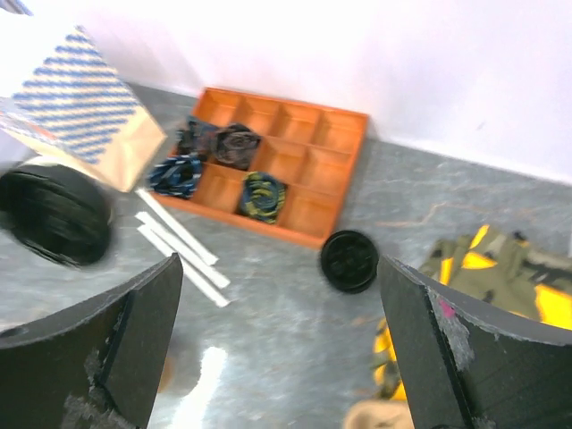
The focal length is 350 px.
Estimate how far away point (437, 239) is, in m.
0.579
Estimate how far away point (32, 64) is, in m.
0.489
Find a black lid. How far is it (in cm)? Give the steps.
Pixel: (350, 255)
Opposite edges: (343, 291), (353, 230)
Size in the image = √((353 − 343)² + (291 − 230)²) = 62 px
Actual size ≈ 9.0 cm
Depth = focal length × actual size ÷ size in the image = 350 × 9.0 ÷ 62 = 50.8 cm
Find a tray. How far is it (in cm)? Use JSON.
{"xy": [310, 145], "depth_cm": 63.8}
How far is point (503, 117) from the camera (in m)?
0.525
